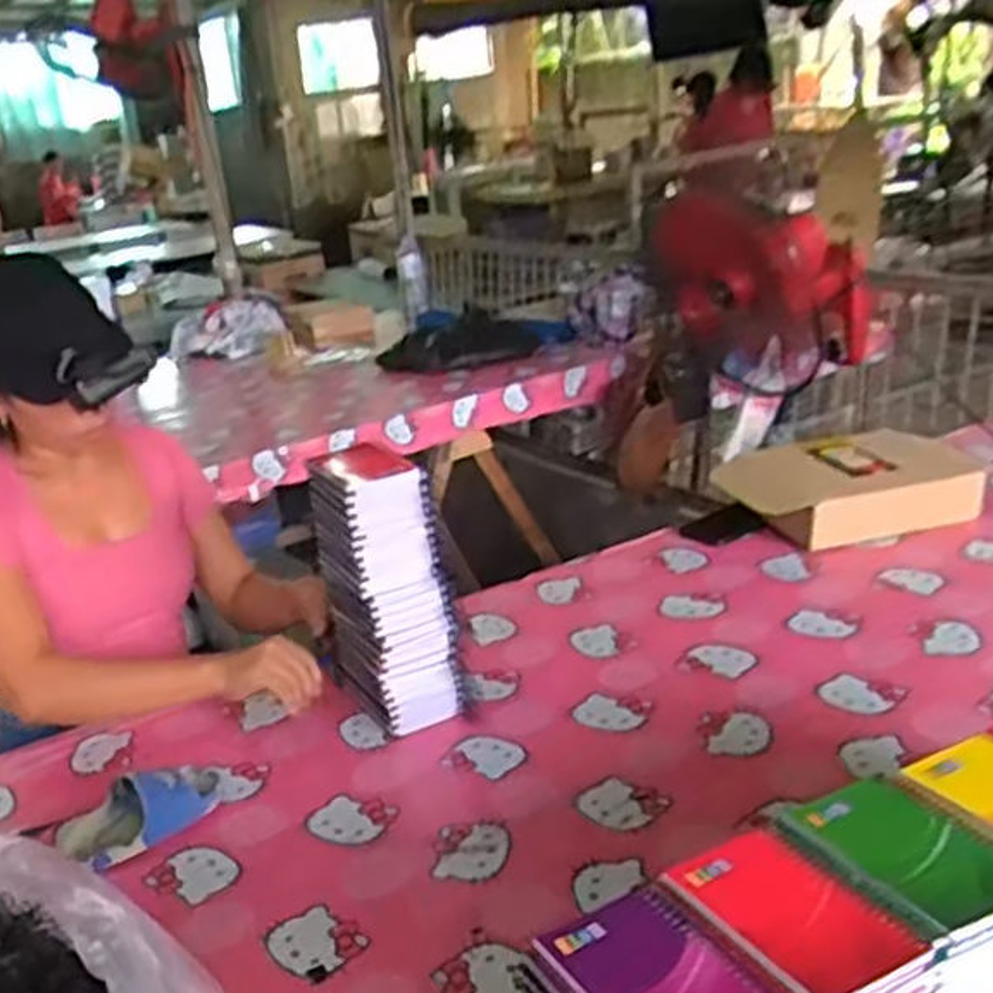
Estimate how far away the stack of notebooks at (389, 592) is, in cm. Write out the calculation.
Endpoints: (364, 444), (410, 734)
Real size: about 32.8 cm
Size in the image = sqrt((410 - 364)^2 + (734 - 444)^2) = 294 px
Focal length: about 1080 px
Depth = focal length * real size / size in the image = 1080 * 32.8 / 294 = 120.5 cm
